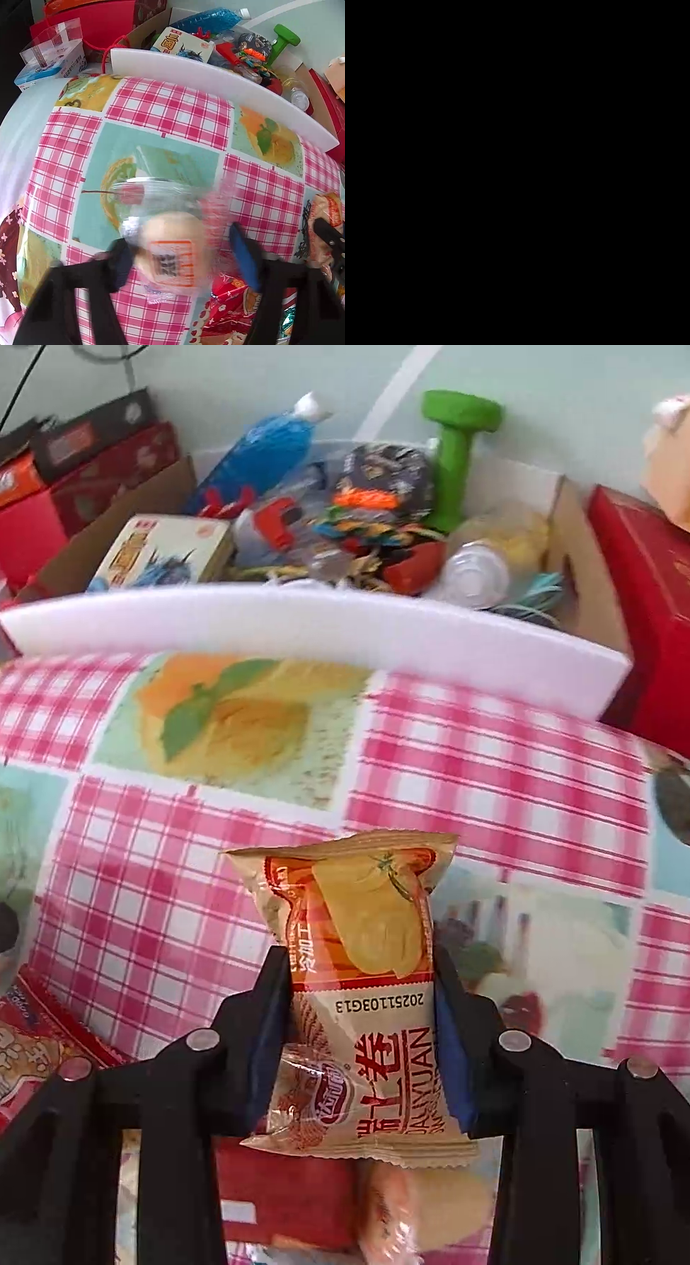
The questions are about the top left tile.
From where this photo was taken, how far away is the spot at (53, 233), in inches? Roughly 4.6 in from the viewpoint.
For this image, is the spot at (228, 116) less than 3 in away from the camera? no
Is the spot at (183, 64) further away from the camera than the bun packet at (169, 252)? yes
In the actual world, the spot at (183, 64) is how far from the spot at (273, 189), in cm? Approximately 18.4 cm.
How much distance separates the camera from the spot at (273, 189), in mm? Around 156 mm.
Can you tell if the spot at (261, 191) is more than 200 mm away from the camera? no
